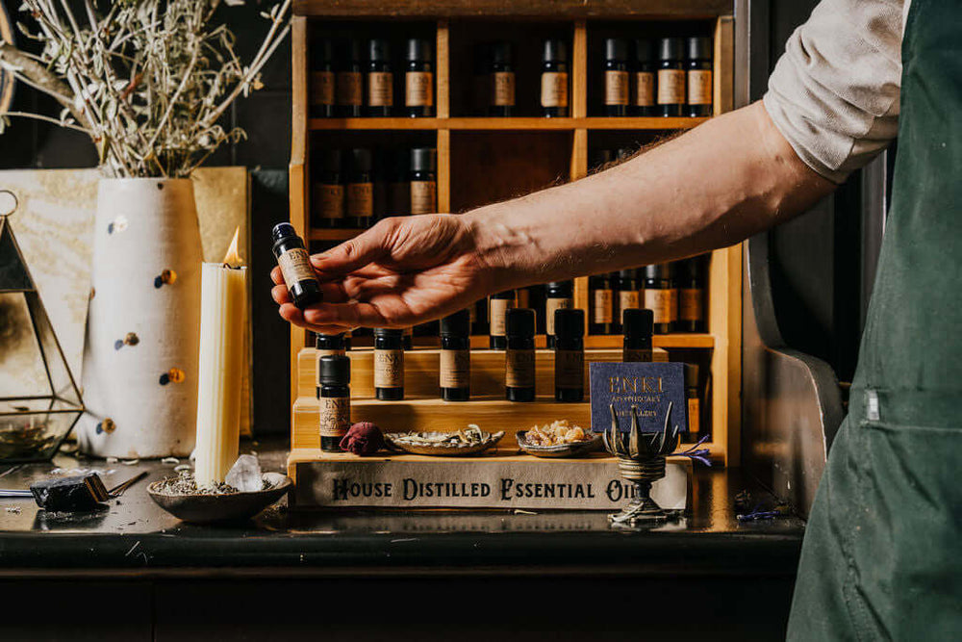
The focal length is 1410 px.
Q: What depth does the camera see the essential oil bottle at x=334, y=400 at?
A: Around 1.17 m
Q: What depth does the camera see the metal holder at x=641, y=466 at?
A: Around 1.10 m
Q: What depth does the camera see the small ceramic dish at x=559, y=448 at?
A: Around 1.14 m
Q: What depth does the camera see the point at x=158, y=303 at?
A: Around 1.34 m
Q: What depth does the camera see the speckled vase at x=142, y=321 at?
A: Around 1.33 m
Q: What depth does the camera see the dark blue card at x=638, y=394 at?
A: Around 1.14 m
Q: I want to know how far the essential oil bottle at x=334, y=400 is from the speckled vase at x=142, y=321.
A: Around 0.27 m
Q: Let me check the distance from the small ceramic dish at x=559, y=448 to the dark blue card at x=638, y=394.
A: Around 0.08 m
